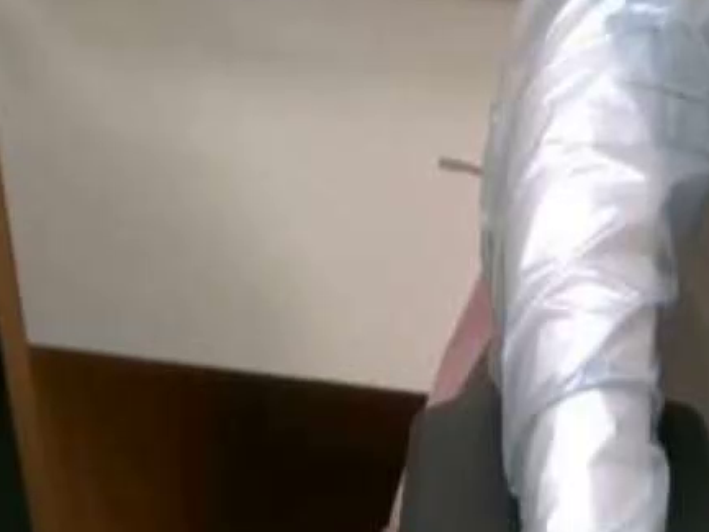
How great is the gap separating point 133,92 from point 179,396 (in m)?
0.26

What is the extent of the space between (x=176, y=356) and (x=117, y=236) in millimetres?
47

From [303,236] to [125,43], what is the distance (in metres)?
0.09

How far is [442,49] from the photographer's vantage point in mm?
308

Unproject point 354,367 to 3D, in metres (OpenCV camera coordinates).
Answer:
(0.001, 0.034, 0.361)

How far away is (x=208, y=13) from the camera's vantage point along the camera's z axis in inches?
12.90

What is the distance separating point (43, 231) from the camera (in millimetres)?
377

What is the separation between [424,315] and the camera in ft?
1.13

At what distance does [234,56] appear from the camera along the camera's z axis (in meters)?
0.33

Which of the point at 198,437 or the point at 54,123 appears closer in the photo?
the point at 54,123

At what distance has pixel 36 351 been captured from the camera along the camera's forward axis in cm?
41.4

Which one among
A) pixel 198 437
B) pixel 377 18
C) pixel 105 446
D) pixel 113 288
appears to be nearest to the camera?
pixel 377 18

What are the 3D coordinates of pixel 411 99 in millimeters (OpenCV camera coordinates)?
(23, -48, 316)

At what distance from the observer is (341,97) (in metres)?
0.32

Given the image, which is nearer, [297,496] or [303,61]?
[303,61]

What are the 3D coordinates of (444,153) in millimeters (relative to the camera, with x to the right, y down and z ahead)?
(36, -33, 320)

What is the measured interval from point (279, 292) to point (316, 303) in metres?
0.02

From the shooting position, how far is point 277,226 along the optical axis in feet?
1.14

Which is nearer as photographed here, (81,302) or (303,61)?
(303,61)

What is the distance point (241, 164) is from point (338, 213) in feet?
0.14

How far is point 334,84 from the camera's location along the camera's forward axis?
32.3cm

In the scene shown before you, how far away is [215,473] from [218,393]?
0.158ft

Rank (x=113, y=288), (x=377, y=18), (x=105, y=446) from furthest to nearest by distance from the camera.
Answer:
(x=105, y=446), (x=113, y=288), (x=377, y=18)
